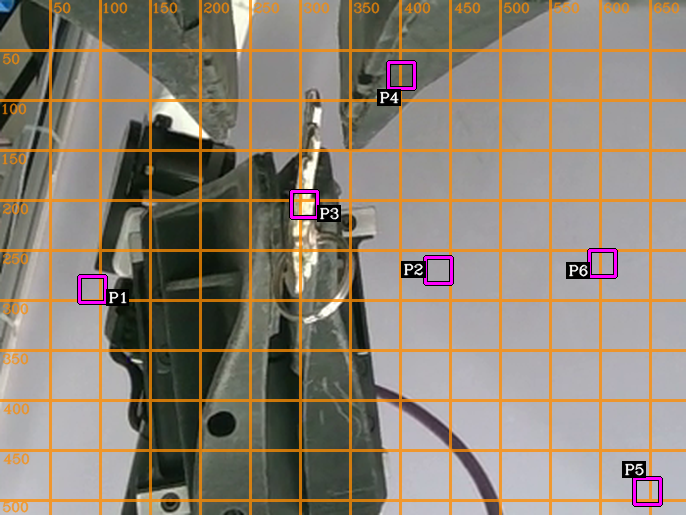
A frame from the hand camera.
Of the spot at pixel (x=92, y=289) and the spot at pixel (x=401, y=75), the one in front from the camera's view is the spot at pixel (x=401, y=75).
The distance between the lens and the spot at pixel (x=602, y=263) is 74.6 cm.
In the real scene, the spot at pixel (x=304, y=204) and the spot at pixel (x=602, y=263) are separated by 64.8 cm, point to point.
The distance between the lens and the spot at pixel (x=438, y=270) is 74.7 cm.
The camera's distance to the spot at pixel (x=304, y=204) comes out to 15.1 cm.
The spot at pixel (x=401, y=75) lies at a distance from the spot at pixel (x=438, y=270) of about 64.9 cm.
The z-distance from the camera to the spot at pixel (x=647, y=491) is 68.0 cm.
